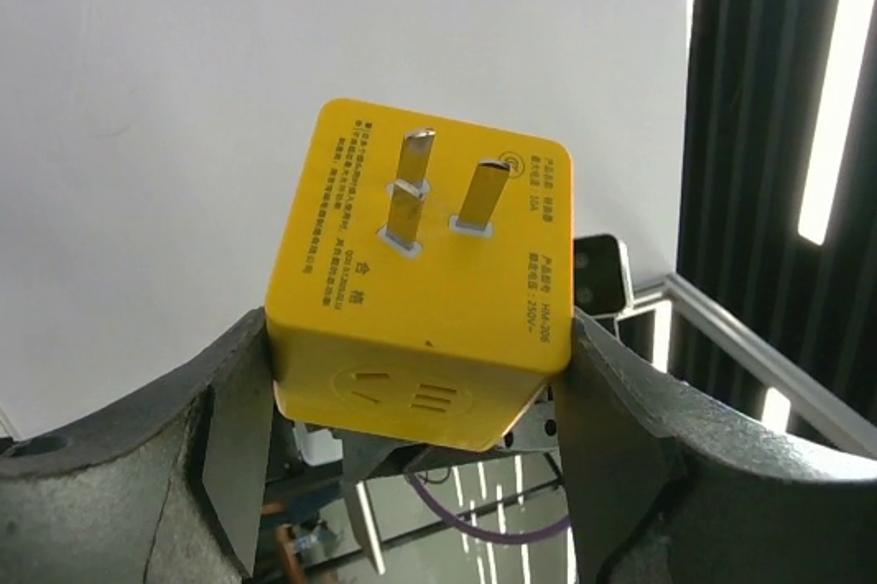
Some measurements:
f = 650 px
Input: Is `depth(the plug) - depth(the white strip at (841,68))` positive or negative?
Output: Negative.
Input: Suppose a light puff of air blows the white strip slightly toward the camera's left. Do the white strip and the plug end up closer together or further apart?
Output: Closer together.
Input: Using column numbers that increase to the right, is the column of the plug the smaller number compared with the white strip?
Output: Yes.
